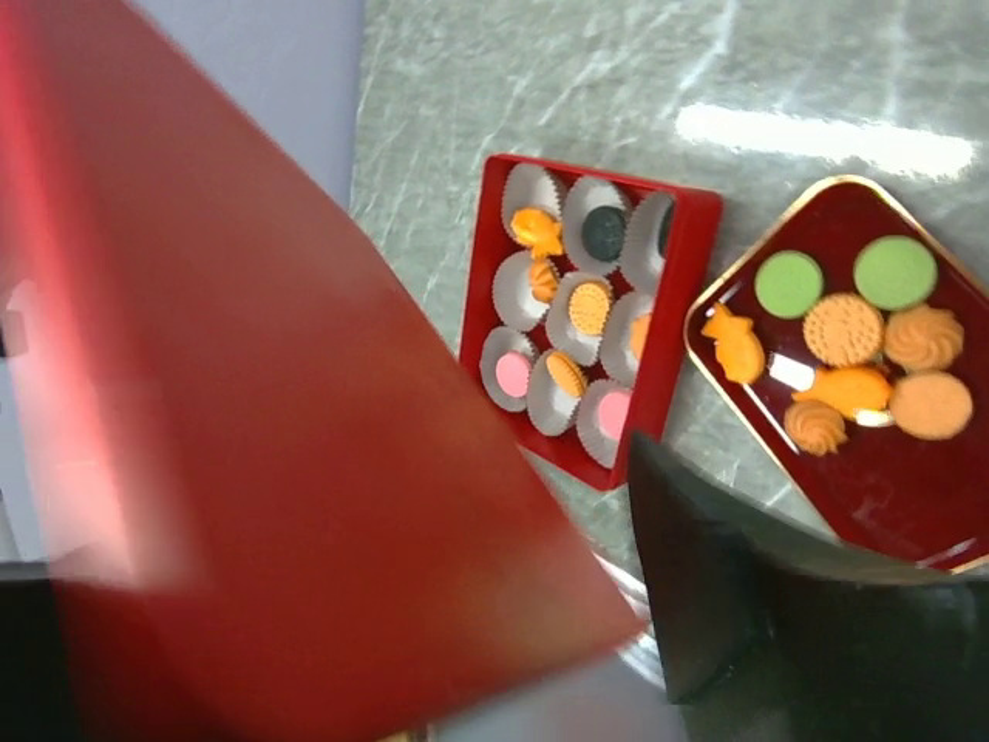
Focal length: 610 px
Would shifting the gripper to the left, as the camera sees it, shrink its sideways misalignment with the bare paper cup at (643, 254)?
no
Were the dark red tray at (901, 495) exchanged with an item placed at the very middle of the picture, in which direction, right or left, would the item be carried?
right
